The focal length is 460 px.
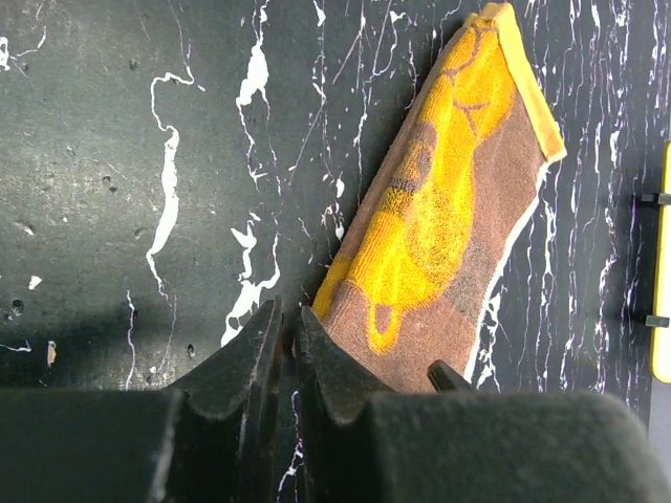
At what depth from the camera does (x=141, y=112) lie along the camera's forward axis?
0.520ft

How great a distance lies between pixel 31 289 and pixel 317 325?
93 mm

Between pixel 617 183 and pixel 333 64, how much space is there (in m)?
0.45

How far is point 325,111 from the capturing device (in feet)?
0.73

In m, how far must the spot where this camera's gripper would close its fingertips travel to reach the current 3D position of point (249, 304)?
0.05

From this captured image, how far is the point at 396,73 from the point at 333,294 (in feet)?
0.44

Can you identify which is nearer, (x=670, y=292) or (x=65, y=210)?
(x=65, y=210)

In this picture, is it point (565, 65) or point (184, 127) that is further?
point (565, 65)

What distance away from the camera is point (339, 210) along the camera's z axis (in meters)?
0.23

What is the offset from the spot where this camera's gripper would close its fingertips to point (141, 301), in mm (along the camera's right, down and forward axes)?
(-56, -2, 13)

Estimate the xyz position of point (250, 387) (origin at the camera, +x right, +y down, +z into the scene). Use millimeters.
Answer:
(-15, 24, 80)

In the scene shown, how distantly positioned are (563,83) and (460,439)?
47.0 centimetres

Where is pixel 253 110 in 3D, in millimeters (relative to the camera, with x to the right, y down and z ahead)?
(-36, -61, 193)

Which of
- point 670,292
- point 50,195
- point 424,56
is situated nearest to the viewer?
point 50,195

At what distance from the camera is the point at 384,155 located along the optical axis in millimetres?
255

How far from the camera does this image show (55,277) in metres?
0.14

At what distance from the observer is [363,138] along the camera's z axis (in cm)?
24.3

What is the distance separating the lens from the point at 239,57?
18.7 centimetres

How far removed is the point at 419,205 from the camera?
0.805 ft

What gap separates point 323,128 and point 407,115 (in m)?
0.06

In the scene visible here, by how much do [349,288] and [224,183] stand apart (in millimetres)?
74

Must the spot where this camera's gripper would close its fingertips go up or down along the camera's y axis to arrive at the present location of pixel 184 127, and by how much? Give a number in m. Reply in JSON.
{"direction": "up", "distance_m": 0.068}

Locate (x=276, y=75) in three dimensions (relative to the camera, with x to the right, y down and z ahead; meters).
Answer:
(-0.027, -0.078, 0.201)

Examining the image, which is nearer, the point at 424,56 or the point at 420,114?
the point at 420,114

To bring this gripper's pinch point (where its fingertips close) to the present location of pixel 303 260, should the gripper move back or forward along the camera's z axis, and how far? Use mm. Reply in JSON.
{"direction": "forward", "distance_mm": 68}

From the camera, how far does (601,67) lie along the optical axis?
495mm

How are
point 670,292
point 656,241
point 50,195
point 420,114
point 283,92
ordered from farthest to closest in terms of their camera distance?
point 656,241, point 670,292, point 420,114, point 283,92, point 50,195
